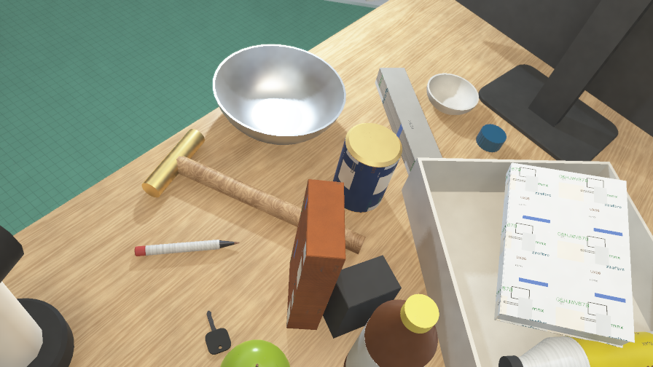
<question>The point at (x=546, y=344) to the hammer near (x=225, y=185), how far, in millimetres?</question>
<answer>432 mm</answer>
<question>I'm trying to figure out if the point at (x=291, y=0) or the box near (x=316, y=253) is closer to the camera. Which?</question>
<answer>The box near (x=316, y=253)</answer>
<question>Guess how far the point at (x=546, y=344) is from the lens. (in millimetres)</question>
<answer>547 mm</answer>
